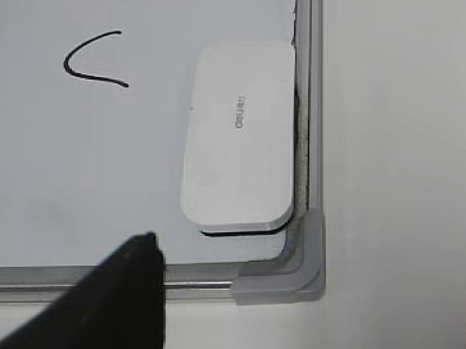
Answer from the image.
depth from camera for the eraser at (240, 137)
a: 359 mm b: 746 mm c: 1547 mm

a: 359 mm

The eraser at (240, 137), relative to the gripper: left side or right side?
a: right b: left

b: left

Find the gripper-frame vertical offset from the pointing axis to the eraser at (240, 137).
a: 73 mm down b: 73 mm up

a: 73 mm down

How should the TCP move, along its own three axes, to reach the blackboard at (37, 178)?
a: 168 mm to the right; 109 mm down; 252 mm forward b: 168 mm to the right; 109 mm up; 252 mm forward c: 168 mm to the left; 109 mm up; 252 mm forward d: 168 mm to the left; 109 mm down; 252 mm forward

d: 168 mm to the left; 109 mm down; 252 mm forward

